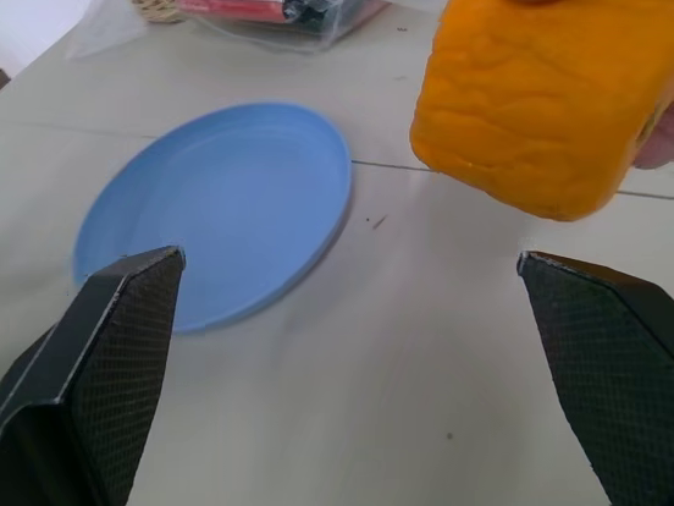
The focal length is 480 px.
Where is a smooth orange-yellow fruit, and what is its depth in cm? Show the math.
Pixel: (539, 92)
Edge pixels: (431, 53), (660, 114)
Size in pixels = sqrt((660 - 431)^2 + (114 - 53)^2) = 237 px
Real size ≈ 5.7 cm
Distance = focal length * real size / size in pixels = 480 * 5.7 / 237 = 11.5 cm
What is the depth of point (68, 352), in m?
0.062
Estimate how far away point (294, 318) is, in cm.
25.6
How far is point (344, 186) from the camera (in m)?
0.283
